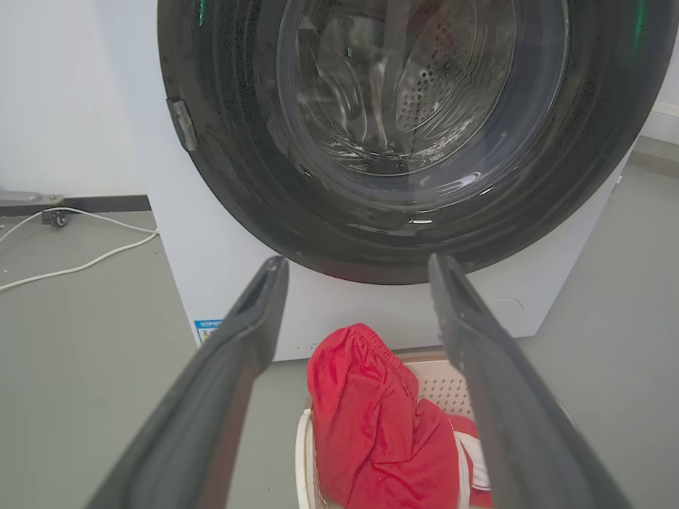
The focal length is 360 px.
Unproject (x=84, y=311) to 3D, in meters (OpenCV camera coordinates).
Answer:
(-0.551, 0.123, 0.804)

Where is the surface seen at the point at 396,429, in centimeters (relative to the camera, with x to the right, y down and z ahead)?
(7.5, 22.9, 46.7)

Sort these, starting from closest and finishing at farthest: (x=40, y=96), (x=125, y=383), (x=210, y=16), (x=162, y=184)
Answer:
(x=210, y=16) → (x=162, y=184) → (x=125, y=383) → (x=40, y=96)

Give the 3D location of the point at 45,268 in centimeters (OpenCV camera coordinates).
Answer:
(-73.3, 3.5, 92.3)

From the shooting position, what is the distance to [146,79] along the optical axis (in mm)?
351

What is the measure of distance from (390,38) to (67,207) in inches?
44.45

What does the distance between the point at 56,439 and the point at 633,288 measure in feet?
3.98

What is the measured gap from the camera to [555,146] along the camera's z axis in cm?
40.0

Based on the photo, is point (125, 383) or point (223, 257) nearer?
point (223, 257)

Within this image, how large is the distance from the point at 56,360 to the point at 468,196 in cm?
79.8

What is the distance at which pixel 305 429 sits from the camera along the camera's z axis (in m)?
0.41

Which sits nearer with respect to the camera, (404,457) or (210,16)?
(210,16)

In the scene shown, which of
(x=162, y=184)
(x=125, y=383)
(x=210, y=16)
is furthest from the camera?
(x=125, y=383)

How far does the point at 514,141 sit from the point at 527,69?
8.2 cm

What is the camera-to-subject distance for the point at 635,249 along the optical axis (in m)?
0.94

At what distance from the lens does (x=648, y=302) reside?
776 millimetres

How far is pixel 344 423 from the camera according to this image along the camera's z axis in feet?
1.51

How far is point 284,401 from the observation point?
62.1 centimetres

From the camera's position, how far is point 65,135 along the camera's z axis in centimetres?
97.7

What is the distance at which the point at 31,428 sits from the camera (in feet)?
1.96

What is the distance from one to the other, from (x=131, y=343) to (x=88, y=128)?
2.040 ft

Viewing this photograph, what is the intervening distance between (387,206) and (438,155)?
0.10 m
